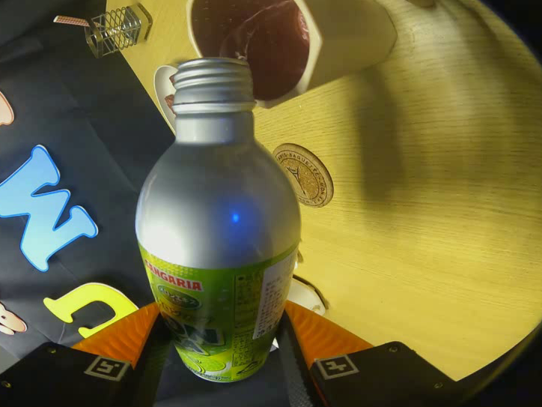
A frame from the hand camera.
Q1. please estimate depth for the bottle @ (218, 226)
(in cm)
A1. 7 cm

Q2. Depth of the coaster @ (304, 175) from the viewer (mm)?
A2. 284 mm

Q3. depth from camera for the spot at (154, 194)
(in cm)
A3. 7 cm

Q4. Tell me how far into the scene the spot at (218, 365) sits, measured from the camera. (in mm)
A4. 104 mm

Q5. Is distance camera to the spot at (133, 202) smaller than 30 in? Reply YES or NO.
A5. YES

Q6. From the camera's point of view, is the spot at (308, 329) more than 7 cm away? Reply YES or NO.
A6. YES

